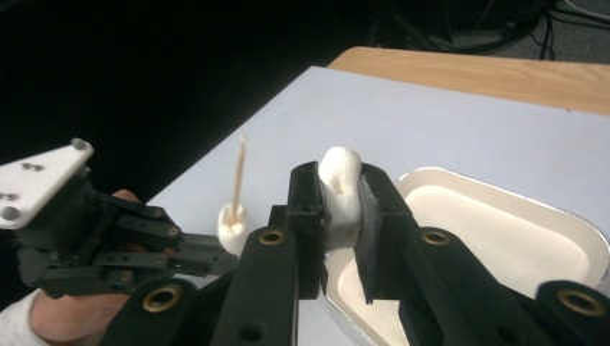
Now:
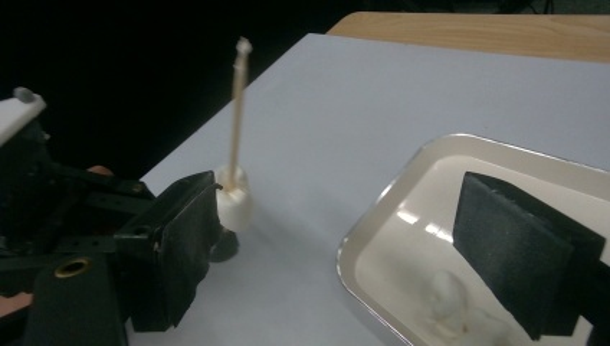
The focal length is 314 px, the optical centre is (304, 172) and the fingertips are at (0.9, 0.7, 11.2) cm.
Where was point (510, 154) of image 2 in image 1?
[470, 186]
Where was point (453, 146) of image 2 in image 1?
[426, 177]
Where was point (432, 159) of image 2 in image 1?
[408, 188]
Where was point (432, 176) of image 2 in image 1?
[407, 203]
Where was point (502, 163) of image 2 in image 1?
[465, 193]
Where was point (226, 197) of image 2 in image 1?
[229, 229]
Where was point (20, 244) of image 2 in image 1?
[69, 258]
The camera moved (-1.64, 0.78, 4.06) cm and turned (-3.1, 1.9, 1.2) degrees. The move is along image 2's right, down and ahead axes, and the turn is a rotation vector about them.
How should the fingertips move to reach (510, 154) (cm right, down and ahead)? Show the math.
In image 1: (470, 186)
Lens distortion: small
With the camera's turn undone = (470, 186) rotated by (3.1, -1.9, -1.2) degrees = (457, 166)
Shift in x = 457 - 510 = -53 px
Pixels from centre = 457 - 304 = 153 px
Depth = (focal length * move right - pixels from centre * move ahead) / shift = (314 * (-1.64) - 153 * 4.06) / (-53) = (-514.96 - 621.18) / (-53) = -1136.14 / (-53) = 21.4 cm
Right of the camera = (x - centre x) * depth / focal length = (510 - 304) * 21.4 / 314 = 14.0 cm
Down from the camera = (y - centre y) * depth / focal length = (154 - 172) * 21.4 / 314 = -1.2 cm
From the fingertips = (right, down, depth) - fingertips = (14.0, -1.2, 21.4) - (0.9, 0.7, 11.2) = (13.1, -1.9, 10.2) cm
Between the fingers? no
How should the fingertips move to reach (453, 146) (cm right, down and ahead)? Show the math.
In image 1: (426, 177)
Lens distortion: small
With the camera's turn undone = (426, 177) rotated by (3.1, -1.9, -1.2) degrees = (414, 158)
Shift in x = 414 - 453 = -39 px
Pixels from centre = 414 - 304 = 110 px
Depth = (focal length * move right - pixels from centre * move ahead) / shift = (314 * (-1.64) - 110 * 4.06) / (-39) = (-514.96 - 446.6) / (-39) = -961.56 / (-39) = 24.7 cm
Right of the camera = (x - centre x) * depth / focal length = (453 - 304) * 24.7 / 314 = 11.7 cm
Down from the camera = (y - centre y) * depth / focal length = (146 - 172) * 24.7 / 314 = -2.0 cm
From the fingertips = (right, down, depth) - fingertips = (11.7, -2.0, 24.7) - (0.9, 0.7, 11.2) = (10.8, -2.7, 13.5) cm
Between the fingers? no
